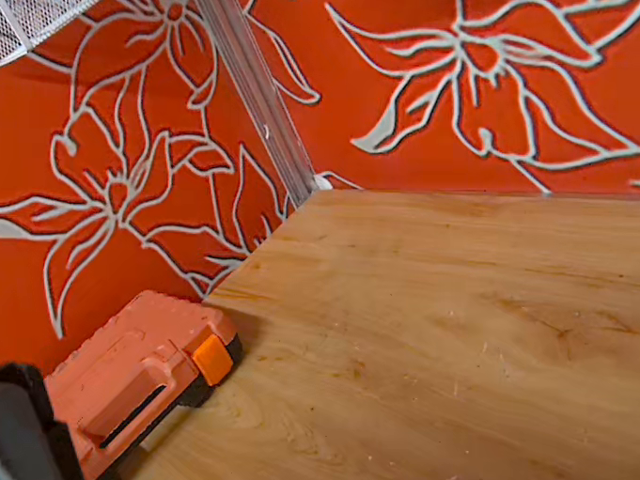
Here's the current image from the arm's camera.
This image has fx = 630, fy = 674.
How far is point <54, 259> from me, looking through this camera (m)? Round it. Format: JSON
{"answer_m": 0.72}
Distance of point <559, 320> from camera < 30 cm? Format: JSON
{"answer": false}
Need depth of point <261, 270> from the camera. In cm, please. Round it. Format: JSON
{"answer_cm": 79}
